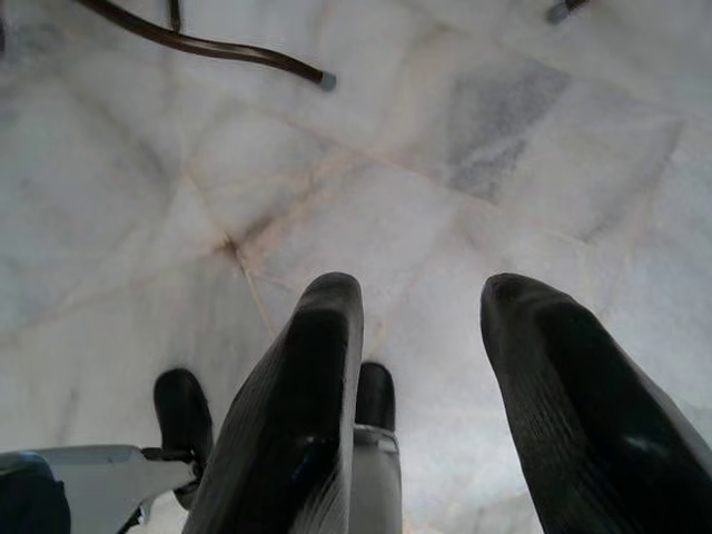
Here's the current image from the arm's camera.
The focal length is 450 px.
Pixel (619, 245) is how far from the camera?
67.2 cm
pixel (97, 442) or pixel (261, 365) nearer to camera
Pixel (261, 365)
Looking at this photo, what's the depth of pixel (267, 270)?
68.5 cm
What's the camera depth reading for pixel (406, 318)?
66.6 cm
